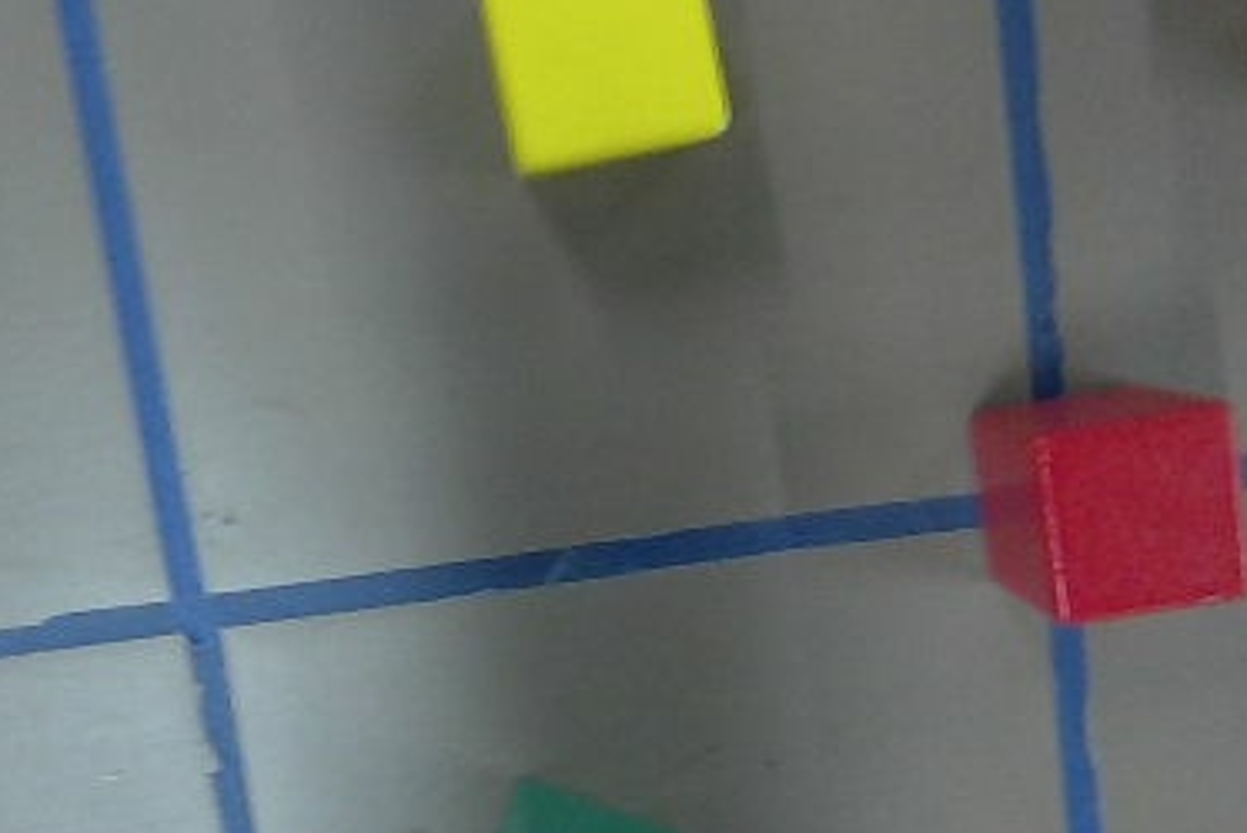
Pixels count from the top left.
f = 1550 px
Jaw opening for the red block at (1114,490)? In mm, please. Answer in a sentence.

The red block at (1114,490) is roughly 63 mm across.

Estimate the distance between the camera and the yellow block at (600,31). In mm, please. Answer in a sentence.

The range from the camera to the yellow block at (600,31) is 362 mm.

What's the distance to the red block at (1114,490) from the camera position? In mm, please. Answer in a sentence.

The z-distance from the camera to the red block at (1114,490) is 377 mm.

